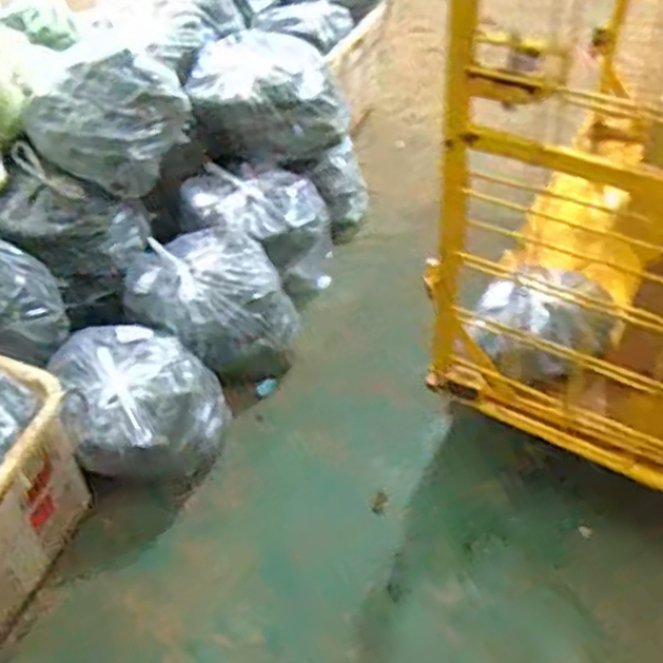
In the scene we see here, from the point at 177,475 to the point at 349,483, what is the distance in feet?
1.10

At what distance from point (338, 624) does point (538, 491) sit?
1.503 feet

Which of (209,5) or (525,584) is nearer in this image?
(525,584)

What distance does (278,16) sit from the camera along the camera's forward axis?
2141mm

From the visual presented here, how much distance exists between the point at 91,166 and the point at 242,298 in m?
0.43

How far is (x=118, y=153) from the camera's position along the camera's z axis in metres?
1.63

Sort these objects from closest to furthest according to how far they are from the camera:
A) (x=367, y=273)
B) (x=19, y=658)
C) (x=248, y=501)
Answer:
(x=19, y=658) < (x=248, y=501) < (x=367, y=273)

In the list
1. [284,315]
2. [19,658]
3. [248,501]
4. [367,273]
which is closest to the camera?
[19,658]

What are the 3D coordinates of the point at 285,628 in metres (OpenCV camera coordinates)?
(-0.082, 0.520, 1.373)

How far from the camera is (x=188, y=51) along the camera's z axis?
6.203ft

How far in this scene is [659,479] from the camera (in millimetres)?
1289

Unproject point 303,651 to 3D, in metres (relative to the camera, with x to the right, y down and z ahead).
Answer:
(-0.049, 0.547, 1.343)

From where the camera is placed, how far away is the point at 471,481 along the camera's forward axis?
151.9 centimetres

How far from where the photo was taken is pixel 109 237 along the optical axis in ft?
5.60

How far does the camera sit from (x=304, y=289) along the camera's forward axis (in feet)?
6.07

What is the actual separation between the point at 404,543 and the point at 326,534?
147 millimetres

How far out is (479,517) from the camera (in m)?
1.48

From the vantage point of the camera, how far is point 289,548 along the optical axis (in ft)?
4.79

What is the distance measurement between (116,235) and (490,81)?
1.01 m

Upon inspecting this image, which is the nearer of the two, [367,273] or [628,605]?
[628,605]

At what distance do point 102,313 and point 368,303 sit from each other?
2.006 ft

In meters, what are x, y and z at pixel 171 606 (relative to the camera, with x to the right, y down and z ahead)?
(-0.292, 0.500, 1.417)

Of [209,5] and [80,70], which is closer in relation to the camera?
[80,70]
